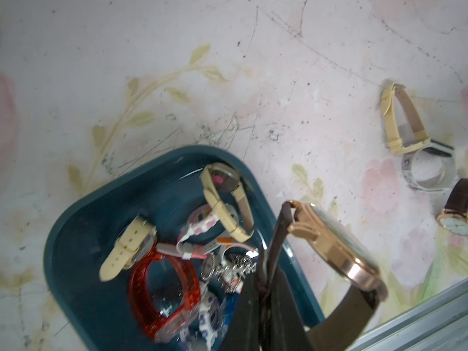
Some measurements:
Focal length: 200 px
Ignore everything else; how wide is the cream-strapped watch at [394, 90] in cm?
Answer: 4.4
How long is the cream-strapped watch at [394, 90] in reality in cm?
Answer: 7.5
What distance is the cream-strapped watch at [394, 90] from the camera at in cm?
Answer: 23.3
